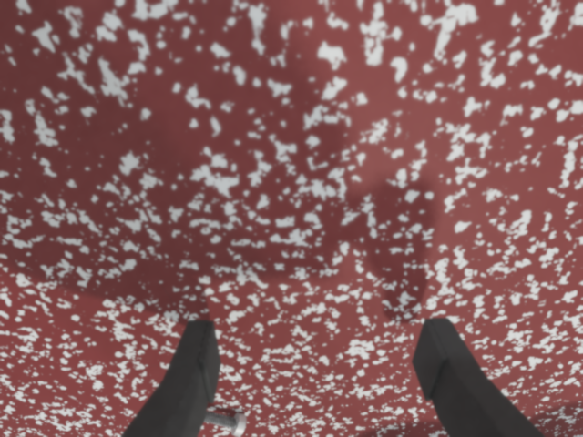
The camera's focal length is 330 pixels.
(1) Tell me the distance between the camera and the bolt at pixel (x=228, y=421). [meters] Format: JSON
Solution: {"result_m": 0.161}
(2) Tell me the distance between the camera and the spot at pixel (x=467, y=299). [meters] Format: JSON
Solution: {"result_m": 0.126}
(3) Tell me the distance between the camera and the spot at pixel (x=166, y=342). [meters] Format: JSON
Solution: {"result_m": 0.136}
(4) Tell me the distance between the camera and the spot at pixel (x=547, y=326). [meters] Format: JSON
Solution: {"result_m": 0.136}
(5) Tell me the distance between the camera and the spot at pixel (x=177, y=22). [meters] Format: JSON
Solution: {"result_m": 0.075}
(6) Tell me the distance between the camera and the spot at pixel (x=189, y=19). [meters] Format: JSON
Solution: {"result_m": 0.075}
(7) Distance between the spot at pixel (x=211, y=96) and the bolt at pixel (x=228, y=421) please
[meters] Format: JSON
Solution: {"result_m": 0.150}
